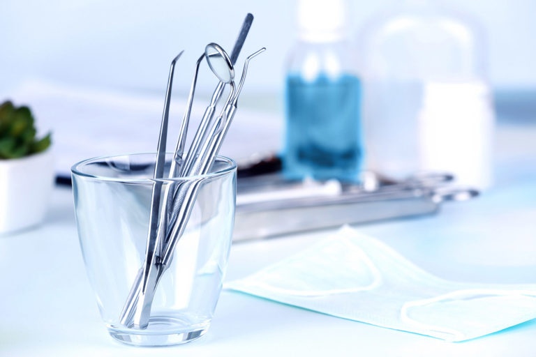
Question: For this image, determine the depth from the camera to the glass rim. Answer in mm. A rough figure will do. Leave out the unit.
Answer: 629

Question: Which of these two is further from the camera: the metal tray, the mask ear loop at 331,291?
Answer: metal tray

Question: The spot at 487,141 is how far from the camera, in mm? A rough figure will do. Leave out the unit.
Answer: 1037

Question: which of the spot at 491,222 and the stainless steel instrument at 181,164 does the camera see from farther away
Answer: spot at 491,222

